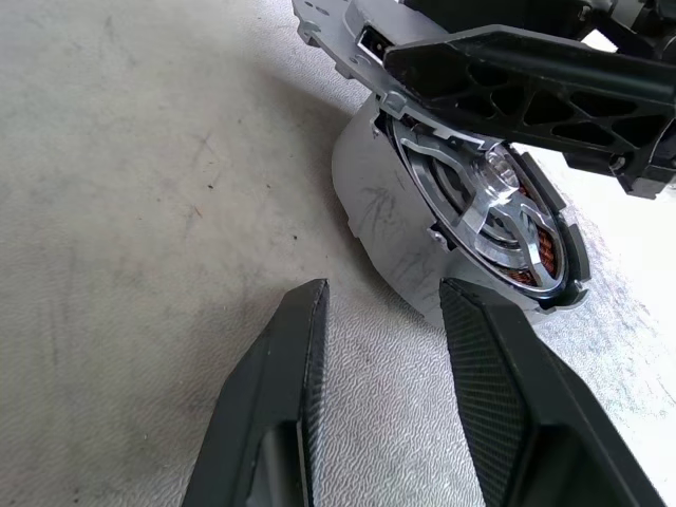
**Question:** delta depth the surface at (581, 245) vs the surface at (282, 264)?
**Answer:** approximately 2.7 cm

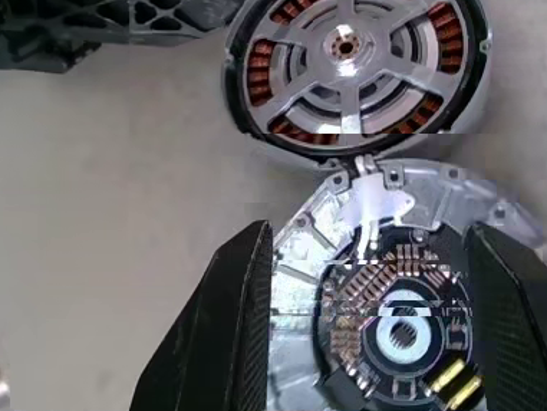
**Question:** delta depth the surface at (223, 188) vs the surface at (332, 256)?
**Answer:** approximately 7.1 cm

